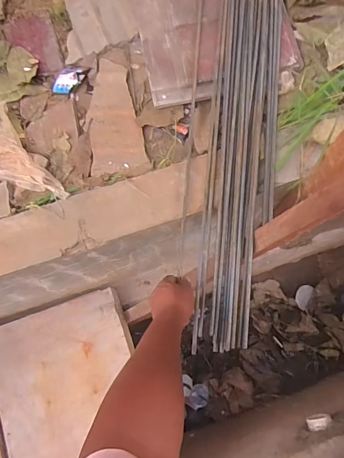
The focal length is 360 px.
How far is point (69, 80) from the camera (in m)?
0.781
